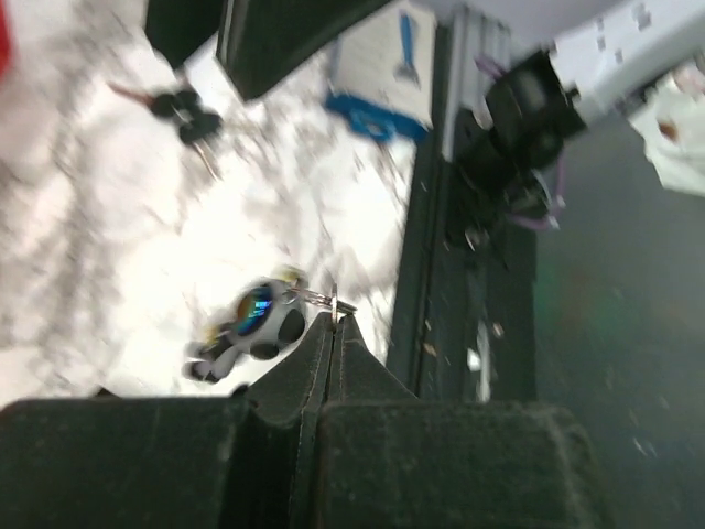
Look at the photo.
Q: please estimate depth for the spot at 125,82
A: I'd estimate 39.1 centimetres.
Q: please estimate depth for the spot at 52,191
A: I'd estimate 33.2 centimetres.
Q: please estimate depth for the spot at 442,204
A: I'd estimate 46.6 centimetres.
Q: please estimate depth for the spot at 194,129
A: I'd estimate 39.0 centimetres.
